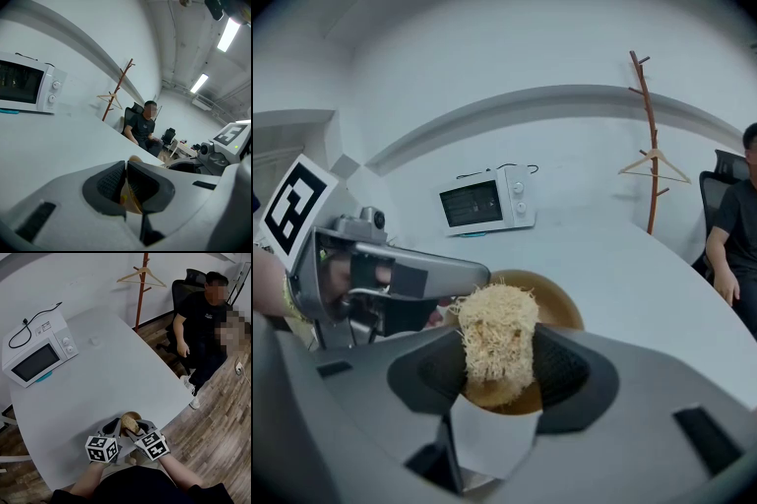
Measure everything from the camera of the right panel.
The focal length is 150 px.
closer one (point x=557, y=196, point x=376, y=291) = point x=376, y=291
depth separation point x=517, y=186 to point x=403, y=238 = 0.844 m
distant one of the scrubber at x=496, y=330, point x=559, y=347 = the scrubber at x=496, y=330
